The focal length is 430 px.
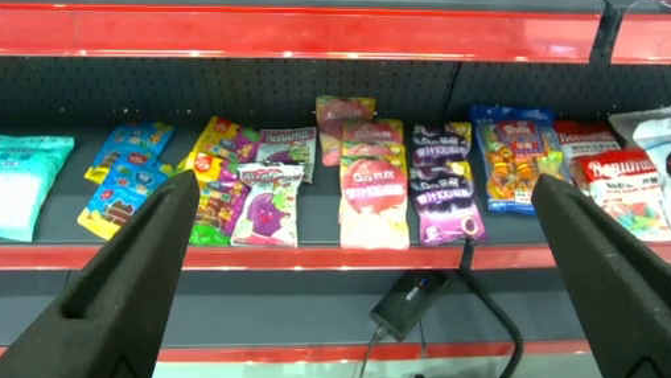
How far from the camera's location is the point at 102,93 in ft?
2.650

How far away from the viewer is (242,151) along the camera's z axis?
2.563 ft

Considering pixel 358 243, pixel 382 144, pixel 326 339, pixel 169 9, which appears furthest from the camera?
pixel 326 339

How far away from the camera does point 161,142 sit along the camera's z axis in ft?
2.548

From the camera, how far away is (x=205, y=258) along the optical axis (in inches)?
27.65

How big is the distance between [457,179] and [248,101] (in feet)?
1.354

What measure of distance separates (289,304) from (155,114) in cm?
52.1

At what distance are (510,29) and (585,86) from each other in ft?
1.836

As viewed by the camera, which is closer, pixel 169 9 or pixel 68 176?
pixel 169 9

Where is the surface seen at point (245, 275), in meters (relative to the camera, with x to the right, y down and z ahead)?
(-0.224, 0.216, 1.059)

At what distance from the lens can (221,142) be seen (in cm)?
78.5

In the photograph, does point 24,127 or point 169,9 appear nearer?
point 169,9

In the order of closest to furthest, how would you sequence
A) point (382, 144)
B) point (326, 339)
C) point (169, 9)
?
1. point (169, 9)
2. point (382, 144)
3. point (326, 339)

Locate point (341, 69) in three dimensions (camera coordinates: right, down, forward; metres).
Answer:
(0.011, -0.211, 0.777)

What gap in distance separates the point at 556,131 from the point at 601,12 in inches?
20.30

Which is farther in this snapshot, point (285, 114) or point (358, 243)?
point (285, 114)

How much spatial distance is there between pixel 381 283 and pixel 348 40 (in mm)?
778

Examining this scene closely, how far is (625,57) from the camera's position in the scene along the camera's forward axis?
1.260ft

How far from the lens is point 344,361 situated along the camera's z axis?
1031mm

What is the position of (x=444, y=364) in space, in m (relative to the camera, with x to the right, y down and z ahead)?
(0.271, 0.436, 1.049)

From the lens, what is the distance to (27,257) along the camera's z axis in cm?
72.7

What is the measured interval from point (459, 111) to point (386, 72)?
175 millimetres

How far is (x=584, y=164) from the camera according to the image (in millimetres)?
760
